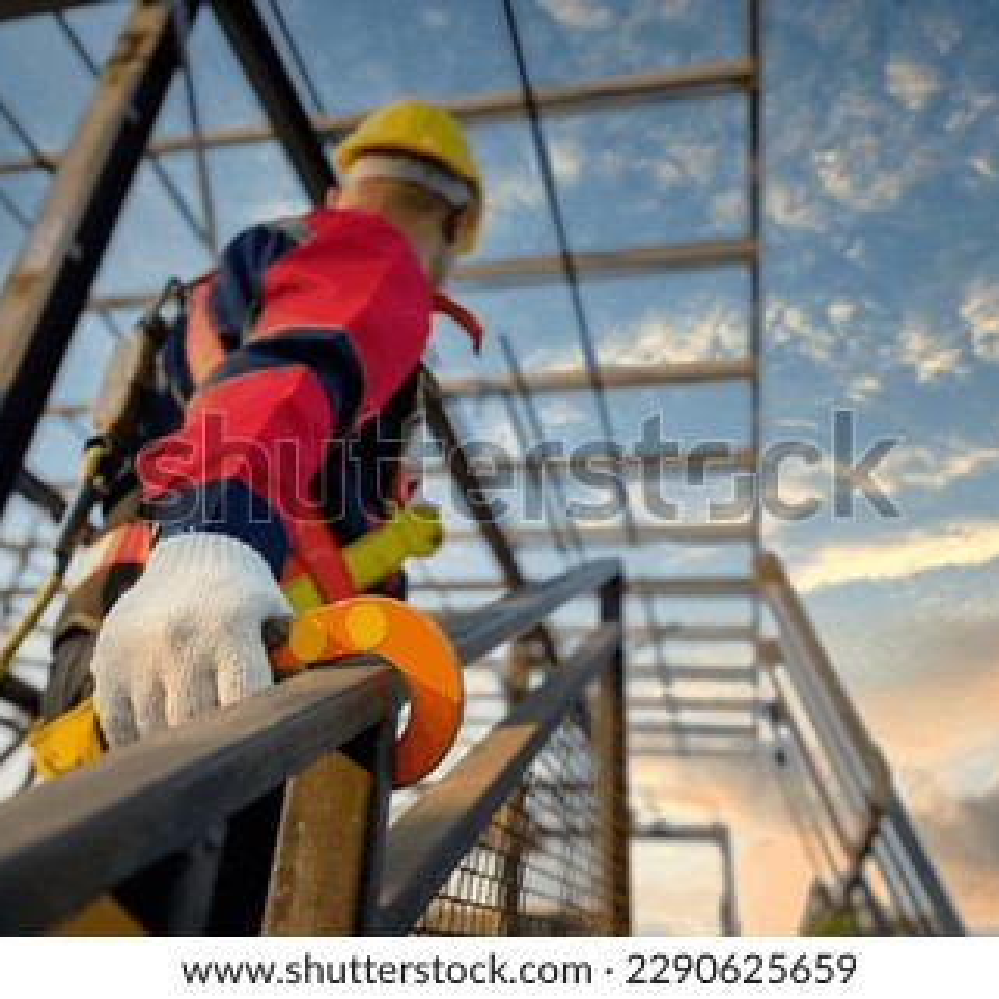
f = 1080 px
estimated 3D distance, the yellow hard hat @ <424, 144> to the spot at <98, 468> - 2.6 feet
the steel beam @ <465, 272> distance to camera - 16.6 feet
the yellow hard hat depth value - 6.2 feet
